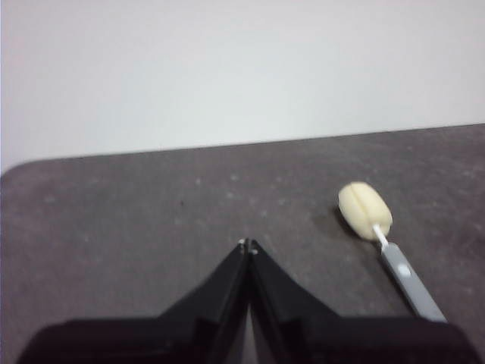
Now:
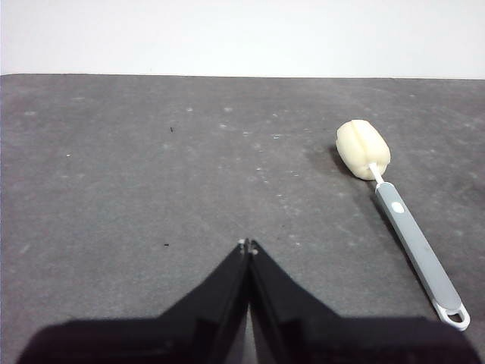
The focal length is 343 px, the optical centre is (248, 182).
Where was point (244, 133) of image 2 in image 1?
[250, 201]
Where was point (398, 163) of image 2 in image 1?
[402, 220]
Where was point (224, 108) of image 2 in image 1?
[231, 177]
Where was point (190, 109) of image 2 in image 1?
[199, 181]
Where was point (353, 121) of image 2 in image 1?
[352, 184]
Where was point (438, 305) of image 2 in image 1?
out of view
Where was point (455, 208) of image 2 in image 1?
[463, 263]
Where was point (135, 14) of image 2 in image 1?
[144, 99]
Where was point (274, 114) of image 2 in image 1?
[279, 179]
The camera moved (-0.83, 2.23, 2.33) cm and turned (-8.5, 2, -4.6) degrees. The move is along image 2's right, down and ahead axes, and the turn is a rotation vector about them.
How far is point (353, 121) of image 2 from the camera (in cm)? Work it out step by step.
Match in image 1: (352, 184)
Lens distortion: small
Corrected for the turn = (352, 184) rotated by (8.5, -2, 4.6) degrees = (341, 141)
Parallax in y = 141 - 121 = 20 px
Pixels from centre = 141 - 182 = -41 px
Depth = (focal length × move down - pixels from centre × move ahead) / parallax = (343 × 2.23 - (-41) × 2.33) / 20 = (764.89 - (-95.53)) / 20 = 860.42 / 20 = 43.0 cm
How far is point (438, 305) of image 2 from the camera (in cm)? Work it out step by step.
Match in image 1: out of view, so can't triangulate
Estimated depth ≈ 25.8 cm
